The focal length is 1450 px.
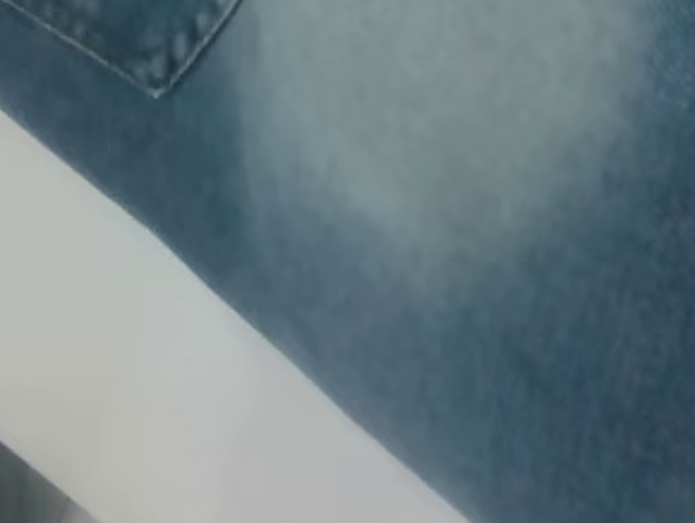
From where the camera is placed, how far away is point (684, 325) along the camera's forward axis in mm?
228

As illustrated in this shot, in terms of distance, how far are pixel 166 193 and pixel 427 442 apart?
93 mm

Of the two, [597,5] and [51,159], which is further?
[51,159]

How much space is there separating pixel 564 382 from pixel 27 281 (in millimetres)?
194

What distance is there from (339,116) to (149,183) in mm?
68

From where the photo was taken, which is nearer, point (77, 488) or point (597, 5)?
point (597, 5)

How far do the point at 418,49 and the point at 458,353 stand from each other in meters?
0.056

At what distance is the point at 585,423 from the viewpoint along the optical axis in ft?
0.791

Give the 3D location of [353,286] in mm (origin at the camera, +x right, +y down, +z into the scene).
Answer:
(1, 5, 282)

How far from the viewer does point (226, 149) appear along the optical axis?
0.308 meters

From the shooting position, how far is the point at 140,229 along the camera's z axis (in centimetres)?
35.2

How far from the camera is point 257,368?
1.052 feet

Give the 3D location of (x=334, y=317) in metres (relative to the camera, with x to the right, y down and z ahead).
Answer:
(-0.003, 0.011, 0.287)

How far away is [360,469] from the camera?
0.299 m

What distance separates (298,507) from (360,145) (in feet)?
0.273

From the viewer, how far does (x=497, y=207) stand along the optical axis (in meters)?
0.255

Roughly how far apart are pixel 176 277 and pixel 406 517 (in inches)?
3.39

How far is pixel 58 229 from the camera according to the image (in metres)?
0.380

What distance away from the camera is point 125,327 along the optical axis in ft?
1.176

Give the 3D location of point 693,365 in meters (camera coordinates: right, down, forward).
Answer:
(0.053, 0.016, 0.227)
